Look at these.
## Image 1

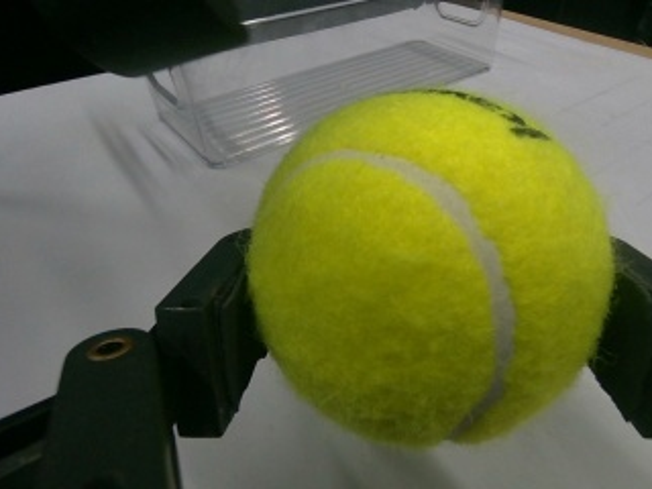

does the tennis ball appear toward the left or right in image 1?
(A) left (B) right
(B)
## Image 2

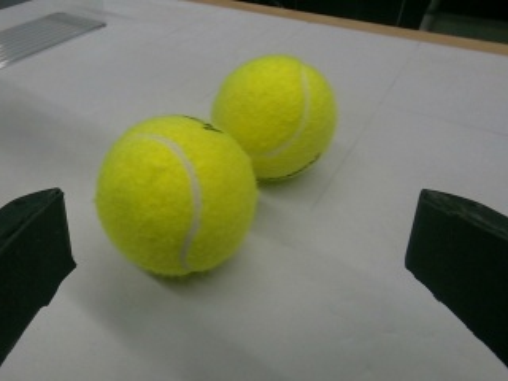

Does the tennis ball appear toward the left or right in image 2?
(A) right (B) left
(B)
